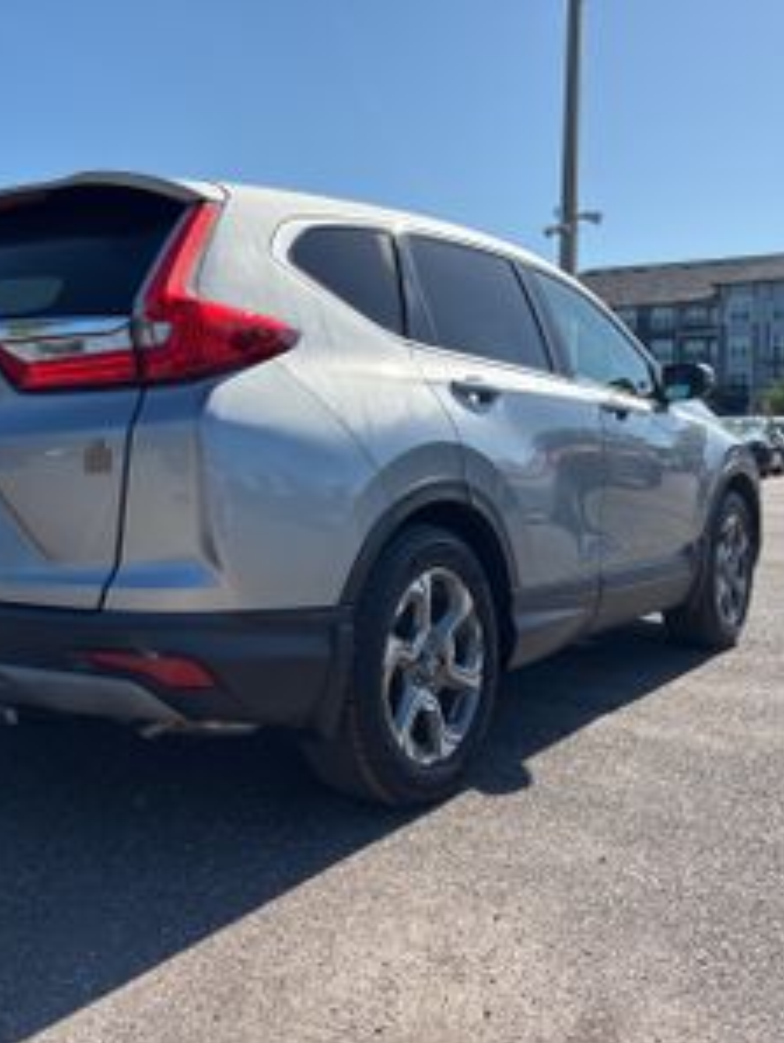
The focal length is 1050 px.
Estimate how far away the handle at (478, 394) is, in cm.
272.5
